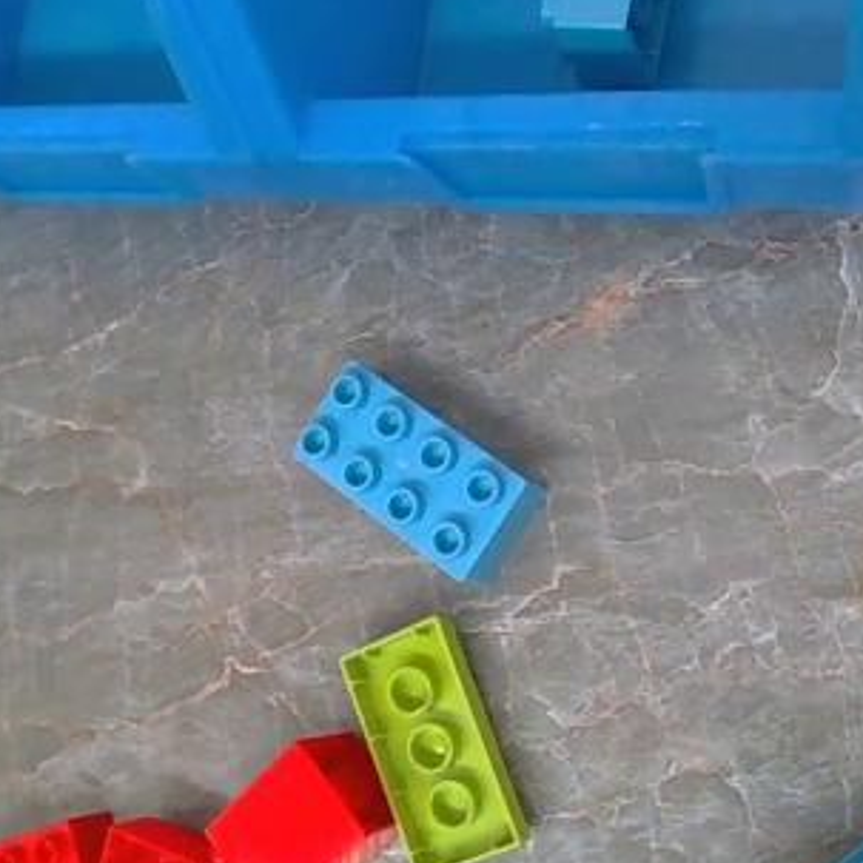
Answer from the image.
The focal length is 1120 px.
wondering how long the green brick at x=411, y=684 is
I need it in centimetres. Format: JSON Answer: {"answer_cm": 6.4}
